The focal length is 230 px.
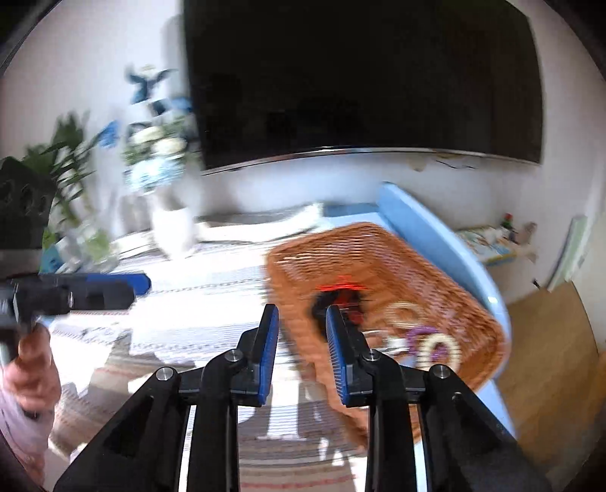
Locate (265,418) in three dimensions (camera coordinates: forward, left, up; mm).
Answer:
(194, 38, -172)

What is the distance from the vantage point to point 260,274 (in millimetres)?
387

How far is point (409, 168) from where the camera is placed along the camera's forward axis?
20.15 inches

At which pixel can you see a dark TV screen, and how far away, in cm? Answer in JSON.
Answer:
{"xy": [360, 76], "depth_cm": 30.8}

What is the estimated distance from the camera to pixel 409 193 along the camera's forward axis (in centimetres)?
55.2

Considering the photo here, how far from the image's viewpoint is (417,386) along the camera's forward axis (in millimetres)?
65

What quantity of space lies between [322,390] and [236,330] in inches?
5.63

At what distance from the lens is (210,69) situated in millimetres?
281

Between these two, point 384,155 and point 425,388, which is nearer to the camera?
point 425,388

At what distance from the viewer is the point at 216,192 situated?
517 millimetres

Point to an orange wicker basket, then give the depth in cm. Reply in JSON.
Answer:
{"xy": [435, 273], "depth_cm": 25.3}

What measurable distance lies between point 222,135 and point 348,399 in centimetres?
41.3

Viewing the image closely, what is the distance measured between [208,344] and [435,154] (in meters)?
0.635

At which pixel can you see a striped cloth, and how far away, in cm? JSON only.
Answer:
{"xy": [212, 295], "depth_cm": 35.5}

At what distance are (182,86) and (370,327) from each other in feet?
1.747

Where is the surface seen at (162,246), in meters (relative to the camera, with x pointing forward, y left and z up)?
(0.427, 0.293, 0.011)

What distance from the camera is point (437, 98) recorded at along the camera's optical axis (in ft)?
1.069

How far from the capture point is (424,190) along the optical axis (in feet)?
1.796

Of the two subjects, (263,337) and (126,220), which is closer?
(263,337)

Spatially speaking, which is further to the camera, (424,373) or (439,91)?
(439,91)
